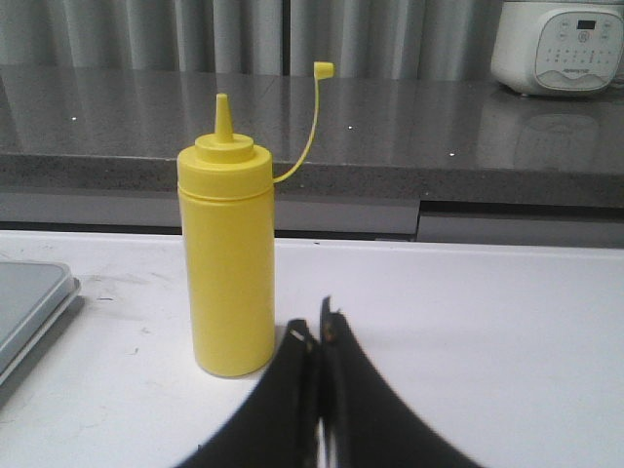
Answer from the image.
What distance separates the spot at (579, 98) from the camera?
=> 35.2 inches
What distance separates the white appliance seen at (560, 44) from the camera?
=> 31.0 inches
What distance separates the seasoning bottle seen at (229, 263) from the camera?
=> 12.3 inches
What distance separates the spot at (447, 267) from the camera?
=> 20.1 inches
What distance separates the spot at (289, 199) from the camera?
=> 21.4 inches
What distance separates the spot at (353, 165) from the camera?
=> 20.3 inches
